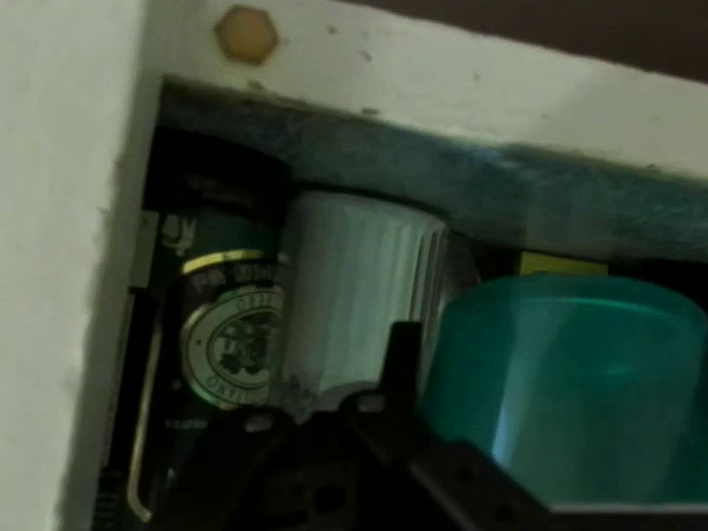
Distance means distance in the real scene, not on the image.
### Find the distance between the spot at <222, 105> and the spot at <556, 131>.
7.1 cm

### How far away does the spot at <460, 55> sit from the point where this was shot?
13.8 cm

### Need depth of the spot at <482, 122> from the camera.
13.8 cm

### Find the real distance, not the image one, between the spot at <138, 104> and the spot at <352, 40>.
4.4 cm

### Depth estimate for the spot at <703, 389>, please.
14.6 cm

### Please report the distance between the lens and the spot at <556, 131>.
13.9 cm

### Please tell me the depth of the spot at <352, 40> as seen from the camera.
13.6 cm

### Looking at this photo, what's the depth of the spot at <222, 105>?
14.8 cm

